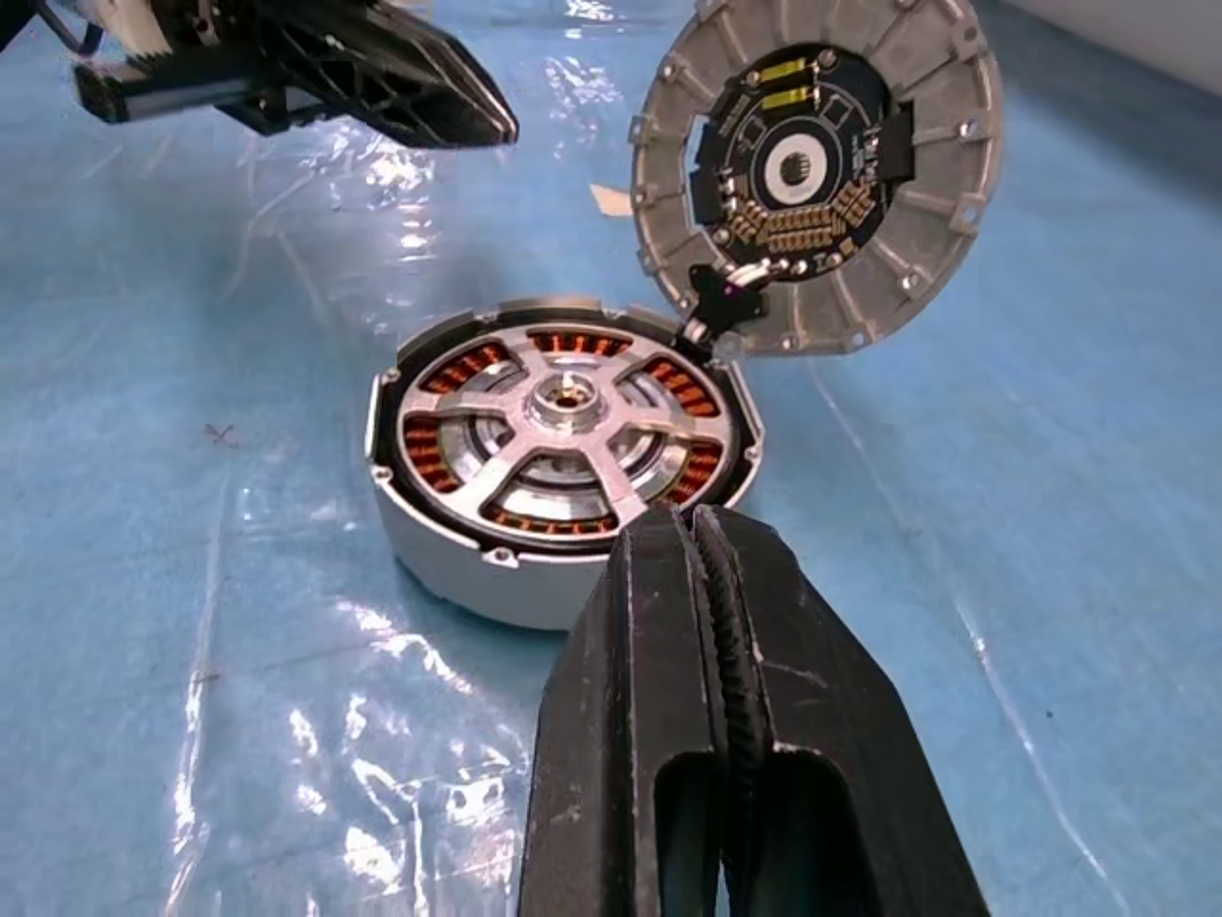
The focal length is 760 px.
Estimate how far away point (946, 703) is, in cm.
17.1
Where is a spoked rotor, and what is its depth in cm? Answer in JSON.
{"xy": [560, 434], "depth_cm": 17.2}
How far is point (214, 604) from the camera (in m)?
0.179
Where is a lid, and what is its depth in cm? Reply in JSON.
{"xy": [818, 172], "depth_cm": 17.4}
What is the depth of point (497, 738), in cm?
16.1
